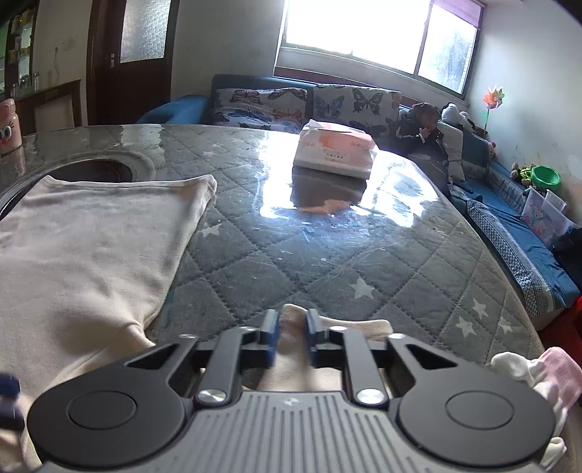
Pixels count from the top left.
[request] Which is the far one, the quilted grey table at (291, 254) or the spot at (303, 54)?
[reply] the spot at (303, 54)
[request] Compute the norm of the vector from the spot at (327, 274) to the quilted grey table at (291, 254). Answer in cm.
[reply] 3.7 centimeters
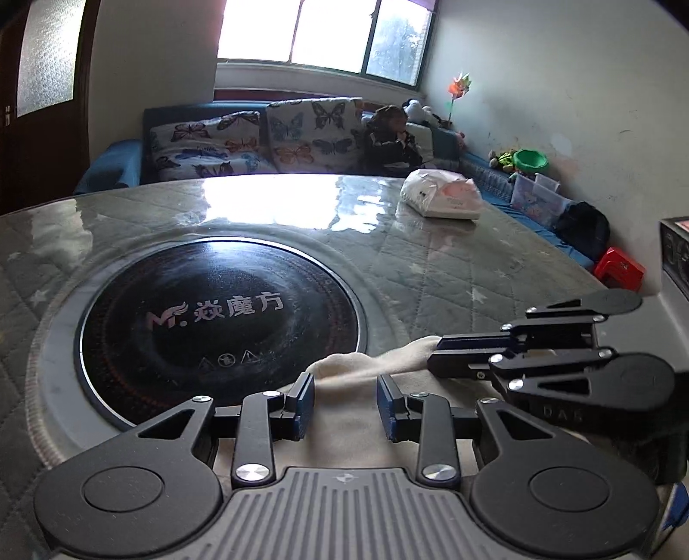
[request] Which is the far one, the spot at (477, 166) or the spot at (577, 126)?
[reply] the spot at (477, 166)
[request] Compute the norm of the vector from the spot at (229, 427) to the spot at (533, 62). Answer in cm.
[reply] 283.5 centimeters
